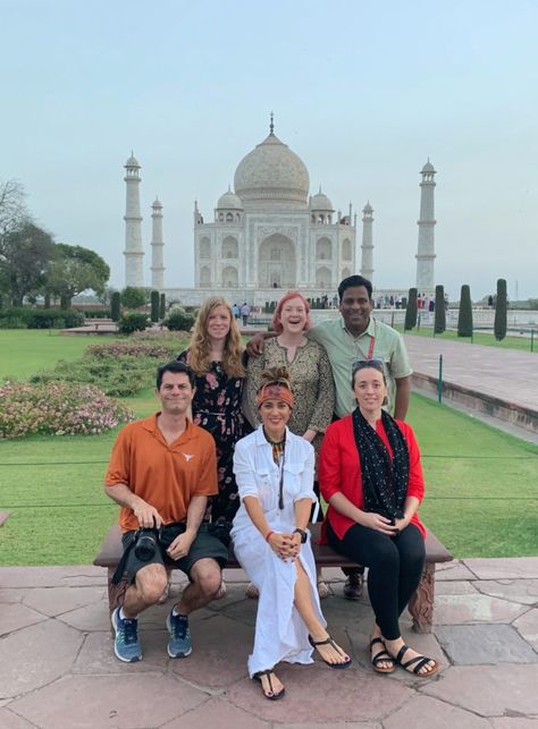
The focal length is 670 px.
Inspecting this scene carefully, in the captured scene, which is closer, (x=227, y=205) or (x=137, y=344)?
(x=137, y=344)

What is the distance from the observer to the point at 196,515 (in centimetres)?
270

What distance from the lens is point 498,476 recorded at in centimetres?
524

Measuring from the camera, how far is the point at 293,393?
3.00 m

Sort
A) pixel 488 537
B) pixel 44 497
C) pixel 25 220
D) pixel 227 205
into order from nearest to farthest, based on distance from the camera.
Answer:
pixel 488 537 → pixel 44 497 → pixel 25 220 → pixel 227 205

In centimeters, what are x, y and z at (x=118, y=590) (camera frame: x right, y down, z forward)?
(-60, 90, 266)

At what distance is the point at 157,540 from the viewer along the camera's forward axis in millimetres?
2594

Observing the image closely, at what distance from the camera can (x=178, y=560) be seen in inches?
103

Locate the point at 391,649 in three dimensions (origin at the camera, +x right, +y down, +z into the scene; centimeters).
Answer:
(46, 106, 250)

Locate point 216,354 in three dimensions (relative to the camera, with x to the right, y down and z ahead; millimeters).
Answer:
(-243, -47, 3076)

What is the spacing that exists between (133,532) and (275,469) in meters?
0.62

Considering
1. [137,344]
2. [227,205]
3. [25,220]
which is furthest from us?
[227,205]

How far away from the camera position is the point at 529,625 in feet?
9.14

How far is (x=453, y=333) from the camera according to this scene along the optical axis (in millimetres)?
26312

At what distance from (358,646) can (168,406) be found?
1.22 meters

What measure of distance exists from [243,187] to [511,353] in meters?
36.0

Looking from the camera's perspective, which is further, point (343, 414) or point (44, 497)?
point (44, 497)

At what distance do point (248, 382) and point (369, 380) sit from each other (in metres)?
0.63

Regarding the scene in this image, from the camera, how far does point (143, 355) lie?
44.7 ft

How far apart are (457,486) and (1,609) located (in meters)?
3.27

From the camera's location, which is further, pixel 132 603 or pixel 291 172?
pixel 291 172

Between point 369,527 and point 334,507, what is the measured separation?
175 millimetres

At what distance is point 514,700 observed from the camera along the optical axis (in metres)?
2.26
